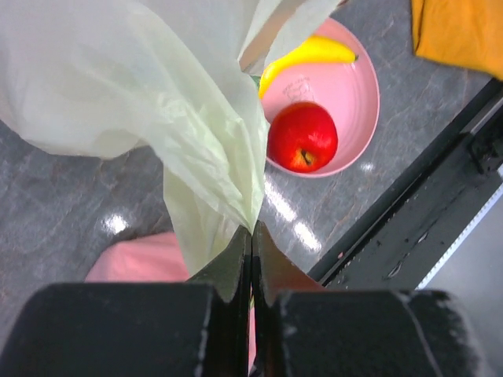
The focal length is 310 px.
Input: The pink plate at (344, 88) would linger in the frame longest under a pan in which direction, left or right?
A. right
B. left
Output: A
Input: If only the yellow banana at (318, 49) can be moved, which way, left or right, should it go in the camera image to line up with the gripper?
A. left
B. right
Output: A
